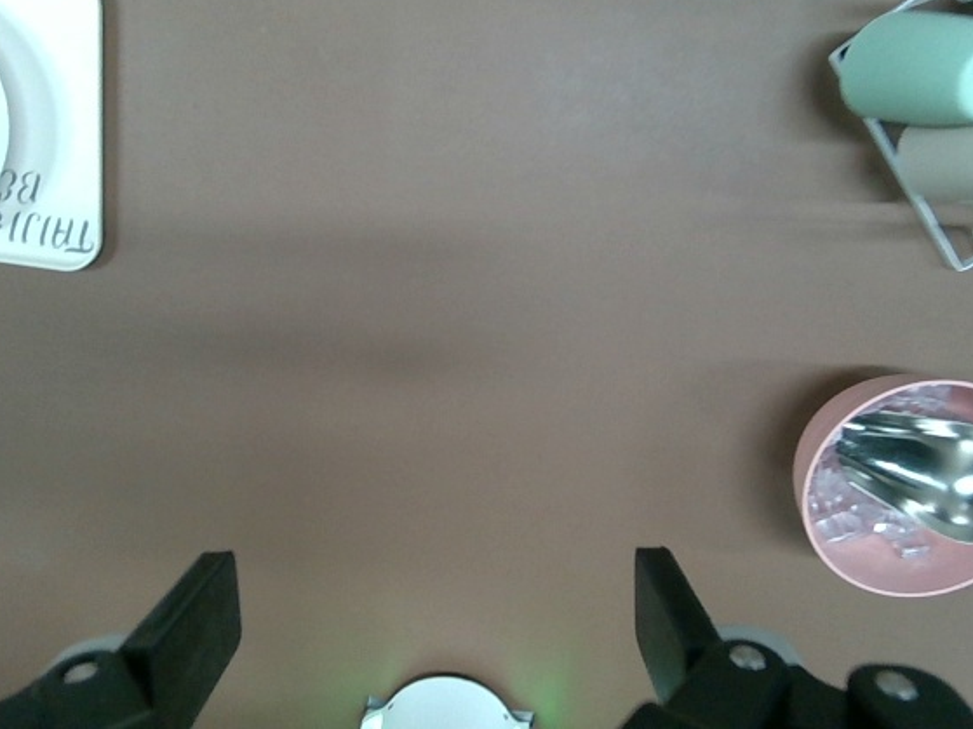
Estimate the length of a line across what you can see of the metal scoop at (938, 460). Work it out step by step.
True size ≈ 9.2 cm
Endpoints: (926, 525), (947, 419)
Size in pixels = sqrt((947 - 926)^2 + (525 - 419)^2) = 108 px
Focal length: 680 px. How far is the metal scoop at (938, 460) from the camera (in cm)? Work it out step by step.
Distance = focal length * true size / size in pixels = 680 * 9.2 / 108 = 57.9 cm
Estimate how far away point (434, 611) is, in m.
0.702
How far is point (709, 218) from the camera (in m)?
0.595
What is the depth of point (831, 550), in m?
0.595
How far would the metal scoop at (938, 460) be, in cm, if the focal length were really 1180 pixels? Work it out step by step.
Distance = focal length * true size / size in pixels = 1180 * 9.2 / 108 = 100.5 cm
